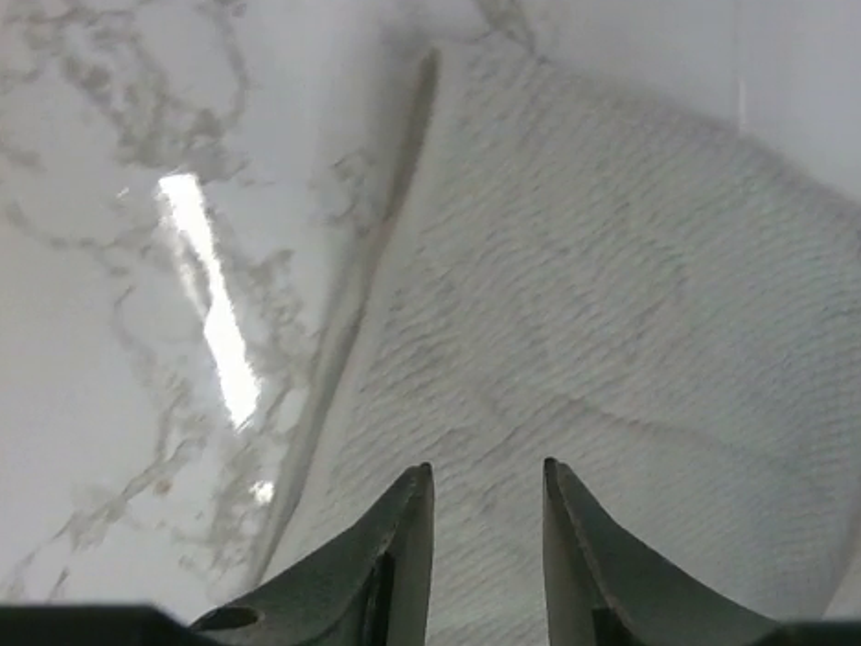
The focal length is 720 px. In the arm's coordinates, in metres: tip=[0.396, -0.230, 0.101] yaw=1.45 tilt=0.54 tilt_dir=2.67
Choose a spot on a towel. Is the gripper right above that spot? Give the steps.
Towel: pixel (615, 291)
Going straight down, the gripper lands at: (428, 341)
Gap right in the image ≈ 0.063 m
Gap up in the image ≈ 0.014 m
Image right, in the arm's axes = (cos(yaw), sin(yaw)) = (cos(1.45), sin(1.45)) = (0.121, 0.993)
Image up, in the arm's axes = (-sin(yaw), cos(yaw)) = (-0.993, 0.121)
Move = gap right × image right + gap up × image up = 0.063 × (0.121, 0.993) + 0.014 × (-0.993, 0.121) = (-0.006, 0.064) m
Goal = tip + move = (0.396, -0.230) + (-0.006, 0.064) = (0.390, -0.166) m
Length of the move = √((-0.006)² + 0.064²) = 0.064 m
Lined up (within 0.02 m)? 0.064 ≥ 0.02, so no
